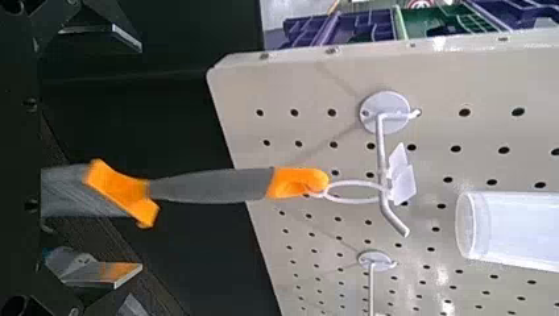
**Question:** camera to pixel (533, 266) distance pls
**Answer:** Around 4.6 in.

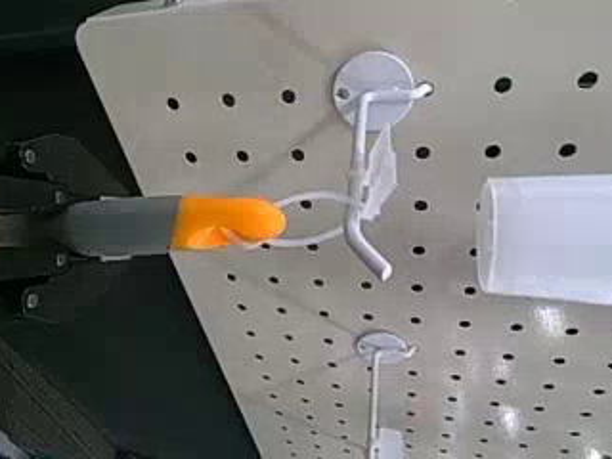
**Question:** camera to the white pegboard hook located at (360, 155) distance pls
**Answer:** Around 5.2 in.

